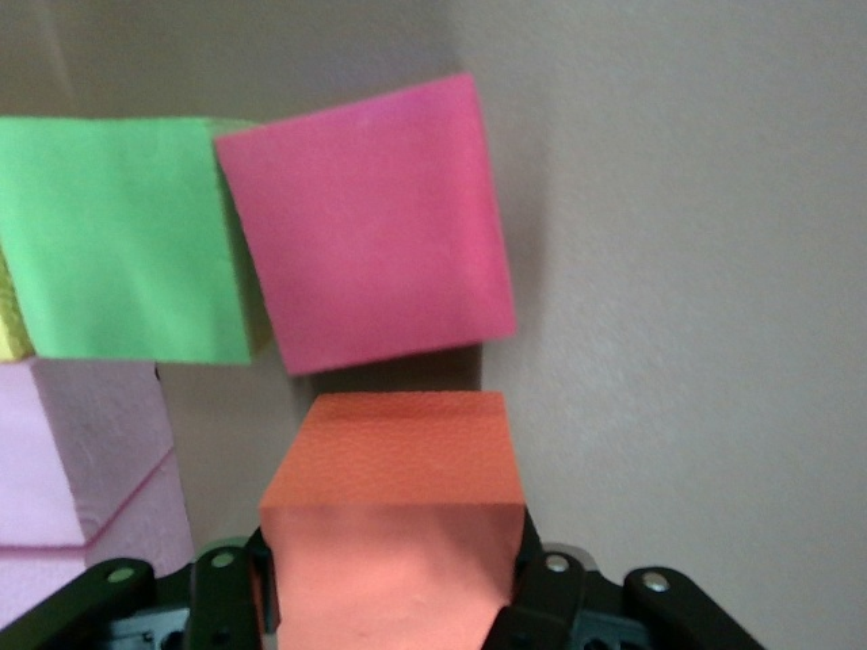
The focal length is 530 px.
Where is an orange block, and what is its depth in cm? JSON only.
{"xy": [393, 504], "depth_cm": 11.3}
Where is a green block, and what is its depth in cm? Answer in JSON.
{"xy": [125, 247], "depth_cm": 12.5}
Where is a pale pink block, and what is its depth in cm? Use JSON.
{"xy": [86, 429], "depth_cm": 16.3}
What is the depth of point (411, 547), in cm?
11.6
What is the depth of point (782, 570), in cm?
20.9
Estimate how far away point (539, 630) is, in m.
0.088
